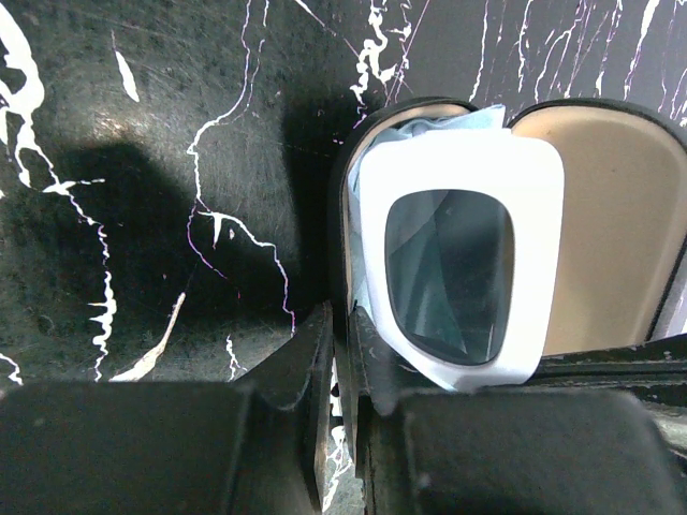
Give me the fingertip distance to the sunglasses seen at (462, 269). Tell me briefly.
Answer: Around 0.054 m, I'd say.
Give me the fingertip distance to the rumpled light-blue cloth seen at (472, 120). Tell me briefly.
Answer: Around 0.077 m, I'd say.
